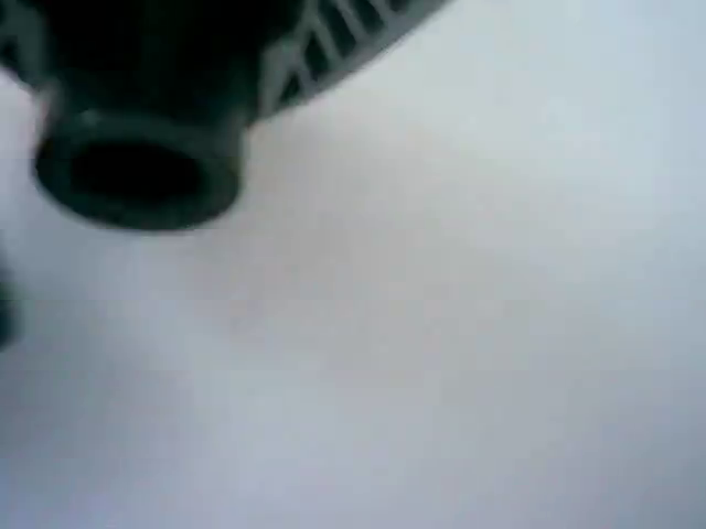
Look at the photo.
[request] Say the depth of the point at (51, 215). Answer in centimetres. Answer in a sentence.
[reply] The range from the camera to the point at (51, 215) is 15.9 centimetres.
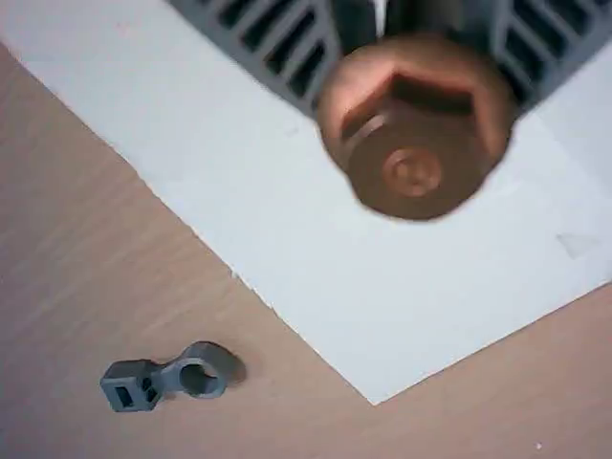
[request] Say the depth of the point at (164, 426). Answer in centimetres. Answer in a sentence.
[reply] The range from the camera to the point at (164, 426) is 27.1 centimetres.
